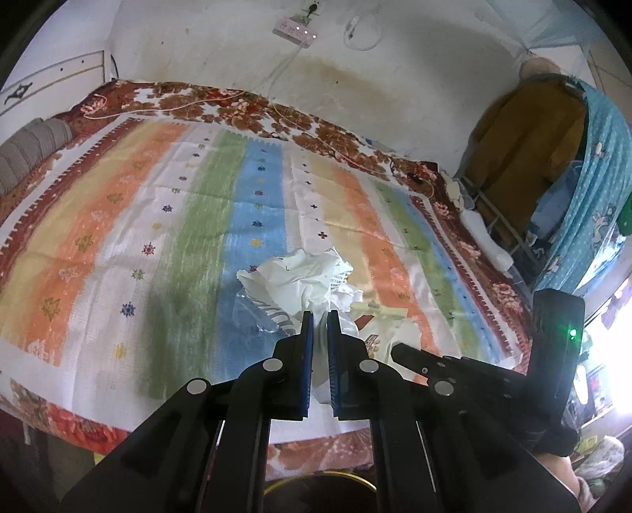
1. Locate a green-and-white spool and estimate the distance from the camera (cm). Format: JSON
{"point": null, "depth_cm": null}
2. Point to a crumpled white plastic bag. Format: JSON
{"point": [292, 276]}
